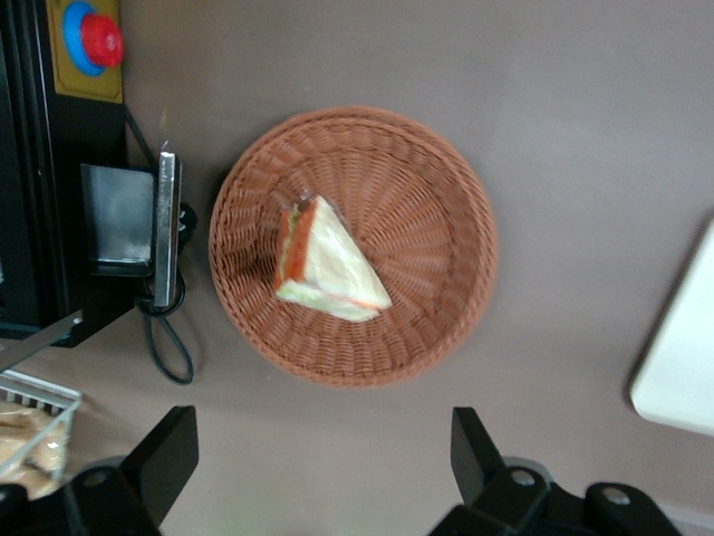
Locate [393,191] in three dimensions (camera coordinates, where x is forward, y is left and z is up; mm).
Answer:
(456, -35, 87)

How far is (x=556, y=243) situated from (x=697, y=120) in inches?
7.08

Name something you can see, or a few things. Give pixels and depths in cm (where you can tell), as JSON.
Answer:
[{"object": "cable", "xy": [169, 336]}, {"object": "sandwich", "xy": [329, 267], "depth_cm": 40.1}, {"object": "tray", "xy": [681, 370], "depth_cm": 51.2}, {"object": "basket", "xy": [435, 223], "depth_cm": 46.6}]

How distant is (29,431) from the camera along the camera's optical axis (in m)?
0.526

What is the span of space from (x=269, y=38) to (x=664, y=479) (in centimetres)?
71.4

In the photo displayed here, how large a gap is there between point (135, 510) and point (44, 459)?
60.6cm

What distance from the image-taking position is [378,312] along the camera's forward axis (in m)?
0.489

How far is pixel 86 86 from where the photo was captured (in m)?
0.384

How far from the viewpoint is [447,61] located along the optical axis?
432 mm

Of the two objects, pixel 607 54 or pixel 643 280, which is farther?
pixel 643 280

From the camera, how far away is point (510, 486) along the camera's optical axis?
0.100 meters

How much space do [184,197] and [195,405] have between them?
0.895ft

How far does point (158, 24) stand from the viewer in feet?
1.425

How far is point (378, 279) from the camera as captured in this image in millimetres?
465

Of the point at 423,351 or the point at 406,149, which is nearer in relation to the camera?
the point at 406,149

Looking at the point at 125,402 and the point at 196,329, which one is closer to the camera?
the point at 196,329

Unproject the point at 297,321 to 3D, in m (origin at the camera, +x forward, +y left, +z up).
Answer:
(0.507, 0.073, -0.055)

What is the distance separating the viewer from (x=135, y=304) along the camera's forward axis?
0.504 m
